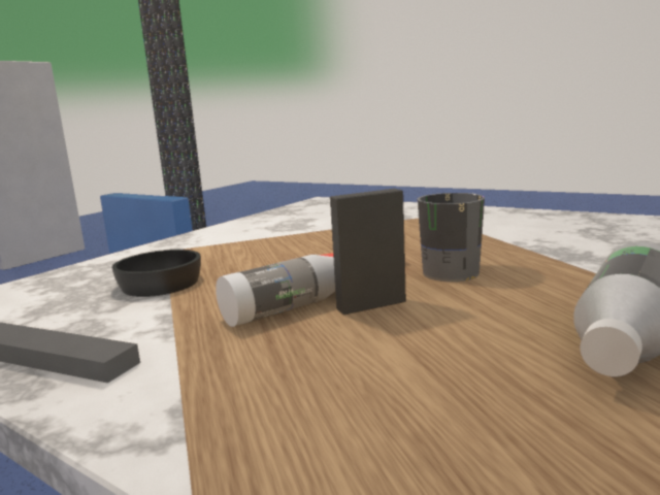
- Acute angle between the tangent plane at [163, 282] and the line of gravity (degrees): 12
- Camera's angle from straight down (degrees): 75
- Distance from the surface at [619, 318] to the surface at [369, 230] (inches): 7.8
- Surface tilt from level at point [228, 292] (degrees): 88
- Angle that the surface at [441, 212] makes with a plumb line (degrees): 3
